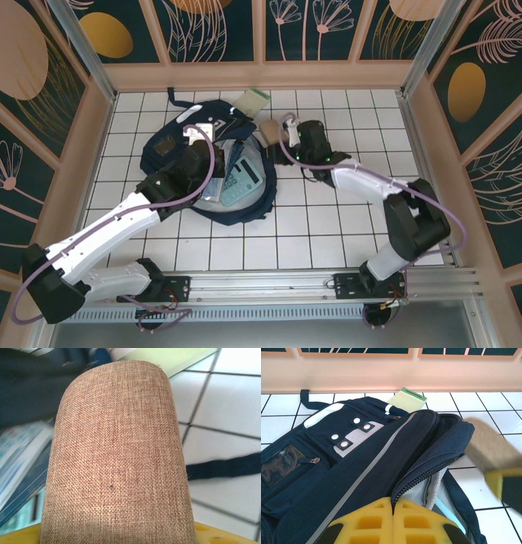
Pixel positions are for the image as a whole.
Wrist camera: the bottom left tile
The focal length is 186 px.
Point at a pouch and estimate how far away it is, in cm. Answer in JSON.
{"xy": [117, 456], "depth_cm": 6.9}
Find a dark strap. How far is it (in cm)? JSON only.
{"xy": [228, 465], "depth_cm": 21.4}
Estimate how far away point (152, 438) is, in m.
0.071
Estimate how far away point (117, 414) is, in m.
0.076
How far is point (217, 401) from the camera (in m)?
0.257
